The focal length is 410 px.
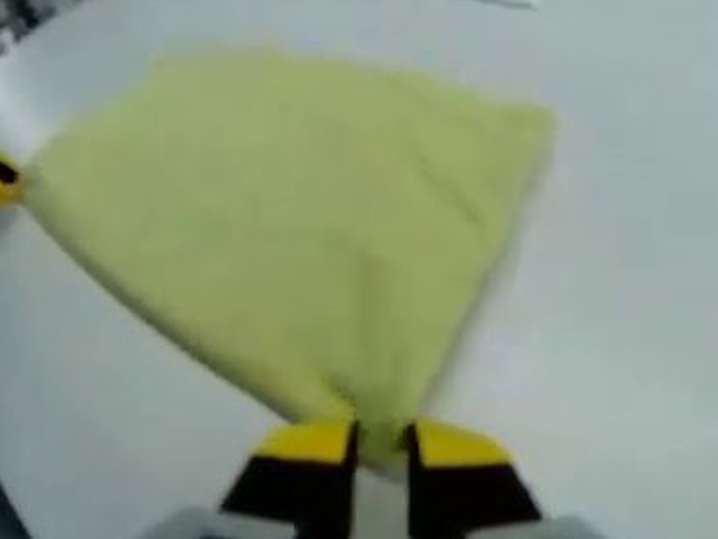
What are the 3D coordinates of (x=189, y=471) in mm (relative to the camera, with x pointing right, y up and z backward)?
(-62, -76, -129)

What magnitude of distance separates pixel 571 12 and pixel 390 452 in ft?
1.48

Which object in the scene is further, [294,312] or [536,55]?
[536,55]

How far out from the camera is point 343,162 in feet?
0.69

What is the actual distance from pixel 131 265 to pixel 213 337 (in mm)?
74

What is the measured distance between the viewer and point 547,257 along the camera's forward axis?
163mm

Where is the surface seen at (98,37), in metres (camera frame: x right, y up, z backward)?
(-0.485, 0.407, -0.543)

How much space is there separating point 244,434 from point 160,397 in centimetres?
4.1

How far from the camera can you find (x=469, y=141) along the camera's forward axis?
20.8 centimetres

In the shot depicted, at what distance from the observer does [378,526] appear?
113mm

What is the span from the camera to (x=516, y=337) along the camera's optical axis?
14.5 cm

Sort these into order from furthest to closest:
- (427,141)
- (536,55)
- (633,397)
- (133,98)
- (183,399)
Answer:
1. (133,98)
2. (536,55)
3. (427,141)
4. (183,399)
5. (633,397)

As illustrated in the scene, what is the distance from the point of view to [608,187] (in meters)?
0.18

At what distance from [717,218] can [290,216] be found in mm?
230

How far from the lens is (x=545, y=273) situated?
0.521 feet

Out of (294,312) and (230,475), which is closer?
(230,475)

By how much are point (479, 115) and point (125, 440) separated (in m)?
0.25

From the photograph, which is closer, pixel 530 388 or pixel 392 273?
pixel 530 388

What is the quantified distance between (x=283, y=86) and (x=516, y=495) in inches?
11.24

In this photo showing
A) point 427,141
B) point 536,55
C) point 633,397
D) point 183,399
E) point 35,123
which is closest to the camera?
point 633,397

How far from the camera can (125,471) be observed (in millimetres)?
129

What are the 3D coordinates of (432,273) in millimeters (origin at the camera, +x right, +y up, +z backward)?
(29, -2, -158)

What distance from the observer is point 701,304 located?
5.31 inches
